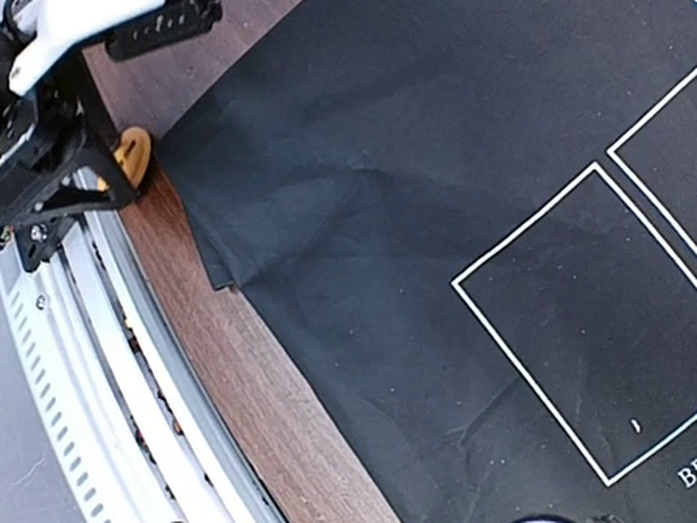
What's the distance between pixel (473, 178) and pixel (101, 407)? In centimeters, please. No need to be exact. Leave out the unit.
24
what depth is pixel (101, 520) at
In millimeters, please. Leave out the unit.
275
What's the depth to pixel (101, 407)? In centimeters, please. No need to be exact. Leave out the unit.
28
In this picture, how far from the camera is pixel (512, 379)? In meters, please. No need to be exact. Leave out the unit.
0.18
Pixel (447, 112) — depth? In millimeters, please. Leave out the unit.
204
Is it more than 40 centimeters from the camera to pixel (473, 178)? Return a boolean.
false
